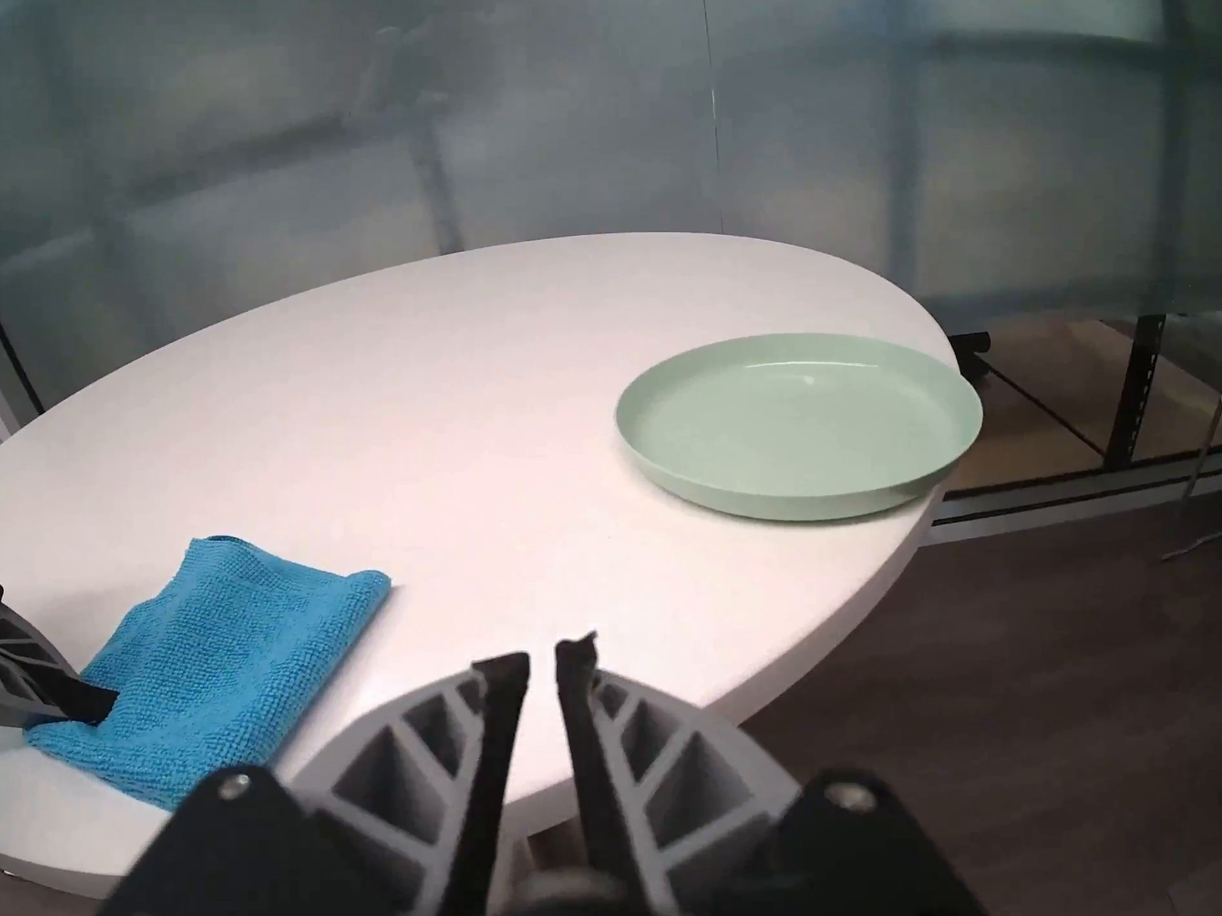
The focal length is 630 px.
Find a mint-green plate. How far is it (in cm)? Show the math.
Position in the image: (795, 427)
Opposite edges: (617, 427), (980, 427)
Span in pixels = 980 - 617 = 363 px
Real span ≈ 17.7 cm
Distance = focal length * real span / span in pixels = 630 * 17.7 / 363 = 30.7 cm
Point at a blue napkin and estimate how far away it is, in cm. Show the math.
Position in the image: (217, 666)
Opposite edges: (113, 785), (301, 565)
Span in pixels = sqrt((301 - 113)^2 + (785 - 565)^2) = 289 px
Real span ≈ 12.2 cm
Distance = focal length * real span / span in pixels = 630 * 12.2 / 289 = 26.6 cm
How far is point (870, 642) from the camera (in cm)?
107.5
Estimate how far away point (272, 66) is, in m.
0.869
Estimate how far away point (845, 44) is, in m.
0.827
